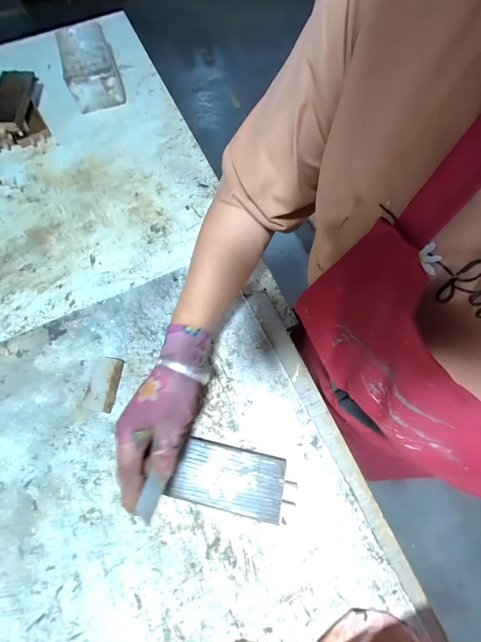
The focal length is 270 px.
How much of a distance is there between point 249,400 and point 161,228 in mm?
345

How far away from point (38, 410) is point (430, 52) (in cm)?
50.2

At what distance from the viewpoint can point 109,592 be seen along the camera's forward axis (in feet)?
0.973

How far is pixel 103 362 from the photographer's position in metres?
0.375

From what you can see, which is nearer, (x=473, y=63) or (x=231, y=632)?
(x=473, y=63)

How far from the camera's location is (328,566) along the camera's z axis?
0.989 feet

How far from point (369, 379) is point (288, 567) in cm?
25.3

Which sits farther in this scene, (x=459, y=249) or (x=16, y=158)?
(x=16, y=158)

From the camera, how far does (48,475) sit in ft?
1.115

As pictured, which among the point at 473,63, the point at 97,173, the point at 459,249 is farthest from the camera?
the point at 97,173

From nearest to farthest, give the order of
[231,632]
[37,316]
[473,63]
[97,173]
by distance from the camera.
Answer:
[473,63] → [231,632] → [37,316] → [97,173]

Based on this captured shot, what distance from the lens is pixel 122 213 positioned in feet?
1.693

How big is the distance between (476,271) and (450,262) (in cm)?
1.3

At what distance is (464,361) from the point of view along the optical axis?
0.165 m

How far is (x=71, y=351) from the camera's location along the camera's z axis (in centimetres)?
39.8

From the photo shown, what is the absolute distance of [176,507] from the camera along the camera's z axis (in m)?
0.324

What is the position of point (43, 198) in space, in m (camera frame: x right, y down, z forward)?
(-0.391, -0.243, 0.541)

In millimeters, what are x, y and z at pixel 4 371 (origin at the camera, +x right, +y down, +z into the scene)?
(-337, 71, 390)

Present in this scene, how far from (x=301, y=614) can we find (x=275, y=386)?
0.767ft

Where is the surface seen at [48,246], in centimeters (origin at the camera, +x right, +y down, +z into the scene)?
(-34.6, -13.5, 49.4)

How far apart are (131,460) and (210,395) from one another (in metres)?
0.139

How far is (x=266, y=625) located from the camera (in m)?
0.285

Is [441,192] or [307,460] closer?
[441,192]
